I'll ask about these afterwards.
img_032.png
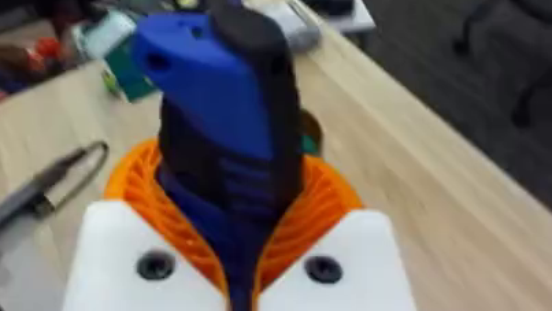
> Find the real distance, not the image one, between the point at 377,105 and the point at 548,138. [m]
Close to 1.32 meters.
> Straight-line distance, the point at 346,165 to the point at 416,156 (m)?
It comes to 0.11 meters.
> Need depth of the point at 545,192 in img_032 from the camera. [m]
Estimated at 1.78 meters.
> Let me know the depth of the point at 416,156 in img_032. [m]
Estimated at 0.80 meters.
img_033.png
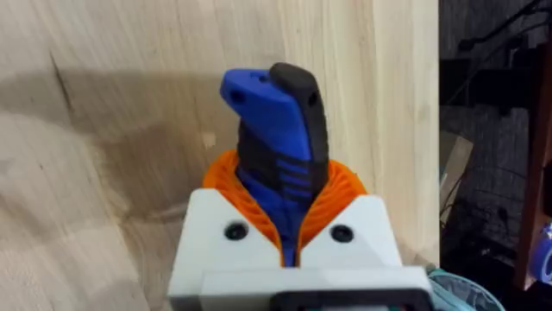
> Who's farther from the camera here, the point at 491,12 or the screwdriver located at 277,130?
That would be the point at 491,12.
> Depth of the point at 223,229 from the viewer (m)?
About 0.14 meters.
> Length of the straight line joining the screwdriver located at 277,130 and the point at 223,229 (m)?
It comes to 0.05 meters.
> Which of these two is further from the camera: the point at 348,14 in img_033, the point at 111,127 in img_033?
the point at 348,14 in img_033
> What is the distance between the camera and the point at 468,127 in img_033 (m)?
Roughly 1.85 meters from the viewpoint.
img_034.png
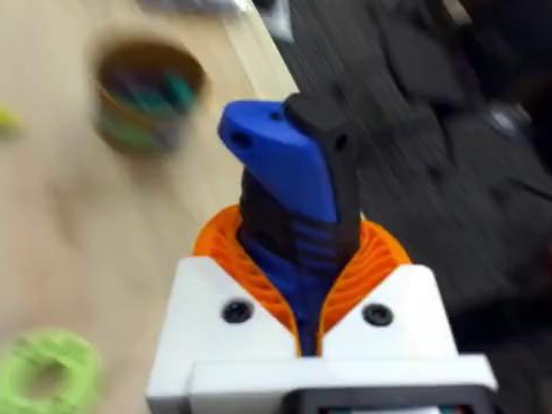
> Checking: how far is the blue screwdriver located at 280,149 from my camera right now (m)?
Looks like 0.14 meters.
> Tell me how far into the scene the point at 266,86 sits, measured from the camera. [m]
0.71 meters.
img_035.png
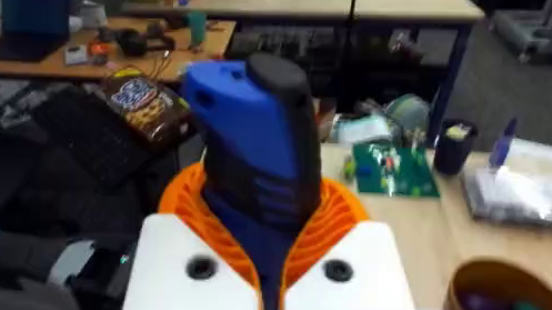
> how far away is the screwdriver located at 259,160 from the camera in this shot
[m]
Roughly 0.15 meters from the viewpoint.
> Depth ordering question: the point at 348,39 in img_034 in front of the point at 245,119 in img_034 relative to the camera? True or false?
false
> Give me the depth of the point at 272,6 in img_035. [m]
I'd say 2.26 meters.
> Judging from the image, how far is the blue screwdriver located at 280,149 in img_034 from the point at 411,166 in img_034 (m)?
It comes to 2.08 meters.
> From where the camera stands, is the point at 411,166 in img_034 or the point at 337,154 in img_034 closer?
That would be the point at 337,154 in img_034.
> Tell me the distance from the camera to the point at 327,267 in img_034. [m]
Roughly 0.17 meters from the viewpoint.
